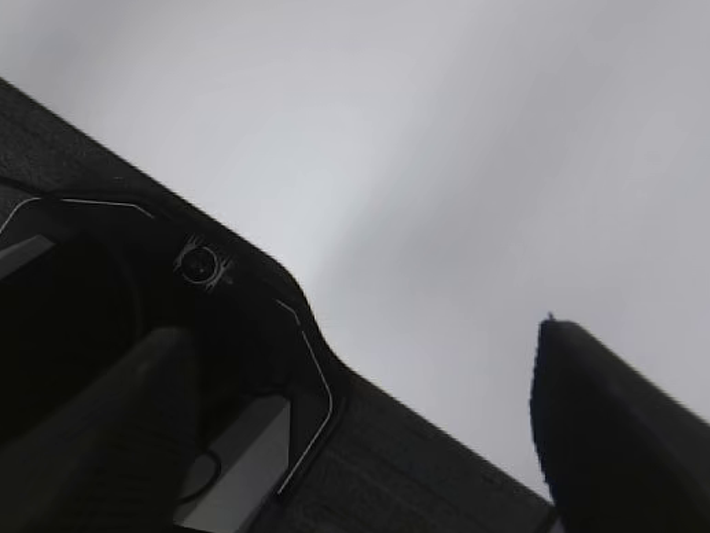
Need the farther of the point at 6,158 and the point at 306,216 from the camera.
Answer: The point at 6,158 is the farther one.
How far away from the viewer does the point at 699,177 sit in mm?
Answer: 305 millimeters.
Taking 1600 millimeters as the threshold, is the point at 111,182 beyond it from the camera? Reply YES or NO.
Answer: NO
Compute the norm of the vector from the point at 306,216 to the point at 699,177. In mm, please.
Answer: I get 182 millimeters.
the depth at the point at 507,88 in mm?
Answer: The depth is 310 millimeters.
